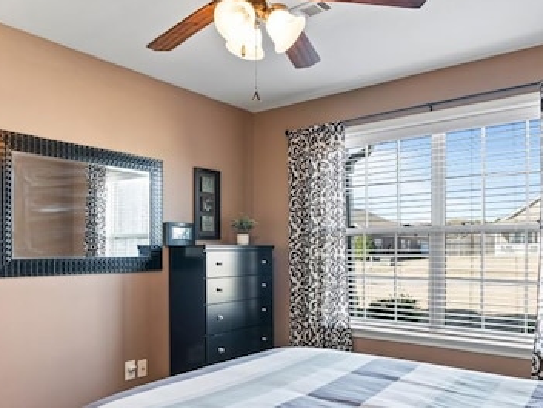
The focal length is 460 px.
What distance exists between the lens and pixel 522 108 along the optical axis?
9.67 feet

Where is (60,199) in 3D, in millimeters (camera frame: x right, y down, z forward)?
(-1313, -18, 2961)

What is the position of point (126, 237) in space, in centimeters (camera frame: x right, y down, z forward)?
(-102, 25, 330)

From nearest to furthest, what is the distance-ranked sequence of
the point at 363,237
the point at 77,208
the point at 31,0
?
the point at 31,0 → the point at 77,208 → the point at 363,237

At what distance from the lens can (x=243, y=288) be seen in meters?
3.60

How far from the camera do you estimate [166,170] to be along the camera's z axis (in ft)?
11.9

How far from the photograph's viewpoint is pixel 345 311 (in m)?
3.54

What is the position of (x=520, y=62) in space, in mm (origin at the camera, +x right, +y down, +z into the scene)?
(1607, -902, 2943)

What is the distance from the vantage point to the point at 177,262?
3420 millimetres

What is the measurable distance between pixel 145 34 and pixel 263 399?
2260 mm

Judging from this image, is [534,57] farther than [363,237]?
No

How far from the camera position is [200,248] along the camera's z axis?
3.31 m

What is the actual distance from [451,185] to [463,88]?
0.67 metres

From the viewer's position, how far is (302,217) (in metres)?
3.78

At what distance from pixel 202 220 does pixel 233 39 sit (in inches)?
88.2

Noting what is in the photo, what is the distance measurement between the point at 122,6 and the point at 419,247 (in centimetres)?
247

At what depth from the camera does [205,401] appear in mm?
1584

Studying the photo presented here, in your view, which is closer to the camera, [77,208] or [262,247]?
[77,208]

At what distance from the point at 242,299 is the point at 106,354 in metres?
1.04

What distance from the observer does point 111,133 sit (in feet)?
10.8

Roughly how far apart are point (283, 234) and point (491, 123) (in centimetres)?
186

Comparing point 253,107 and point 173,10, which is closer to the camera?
point 173,10

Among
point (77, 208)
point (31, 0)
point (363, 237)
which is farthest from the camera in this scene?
point (363, 237)
